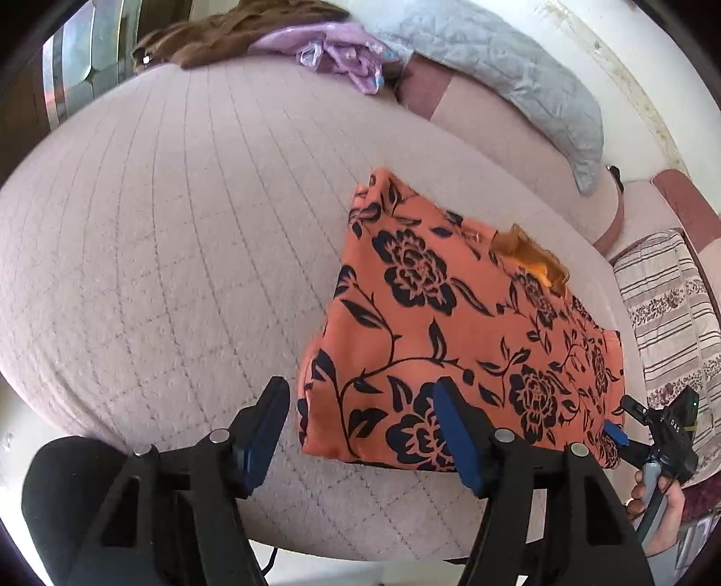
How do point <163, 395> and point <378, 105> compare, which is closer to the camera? point <163, 395>
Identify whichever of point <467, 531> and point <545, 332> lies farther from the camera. point <545, 332>
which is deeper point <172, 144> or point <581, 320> point <581, 320>
